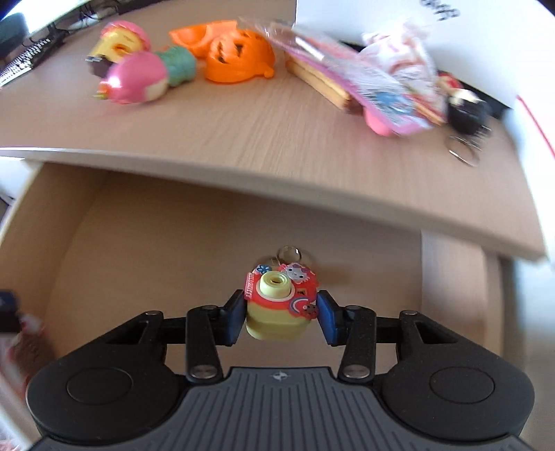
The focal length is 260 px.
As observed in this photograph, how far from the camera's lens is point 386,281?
227mm

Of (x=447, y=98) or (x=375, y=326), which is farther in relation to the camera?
(x=447, y=98)

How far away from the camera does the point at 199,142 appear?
139 mm

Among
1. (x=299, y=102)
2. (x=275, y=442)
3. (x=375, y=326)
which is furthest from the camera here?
(x=299, y=102)

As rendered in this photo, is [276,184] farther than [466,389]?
Yes

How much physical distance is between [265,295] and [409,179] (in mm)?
97

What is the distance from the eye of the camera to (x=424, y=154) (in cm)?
13.7

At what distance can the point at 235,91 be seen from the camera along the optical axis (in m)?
0.159

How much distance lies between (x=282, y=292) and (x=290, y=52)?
0.143m

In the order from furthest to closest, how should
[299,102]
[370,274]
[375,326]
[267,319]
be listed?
[370,274] → [299,102] → [267,319] → [375,326]

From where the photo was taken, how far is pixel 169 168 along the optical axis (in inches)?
5.47

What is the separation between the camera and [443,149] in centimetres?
13.9

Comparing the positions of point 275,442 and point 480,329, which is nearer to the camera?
point 275,442

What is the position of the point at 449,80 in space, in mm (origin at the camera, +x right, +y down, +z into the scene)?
(127, -116, 141)

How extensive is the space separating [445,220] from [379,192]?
0.039m

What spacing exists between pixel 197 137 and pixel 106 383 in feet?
0.437

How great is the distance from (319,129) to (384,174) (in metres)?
0.047

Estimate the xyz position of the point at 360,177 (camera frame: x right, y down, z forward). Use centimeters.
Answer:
(4.3, -3.0, 13.2)

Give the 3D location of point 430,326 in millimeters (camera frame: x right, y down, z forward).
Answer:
(52, 31, 76)

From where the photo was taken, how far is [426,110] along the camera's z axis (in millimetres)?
125

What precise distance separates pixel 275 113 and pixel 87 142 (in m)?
0.140

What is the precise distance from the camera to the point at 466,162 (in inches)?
5.30

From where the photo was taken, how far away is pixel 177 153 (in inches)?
5.33
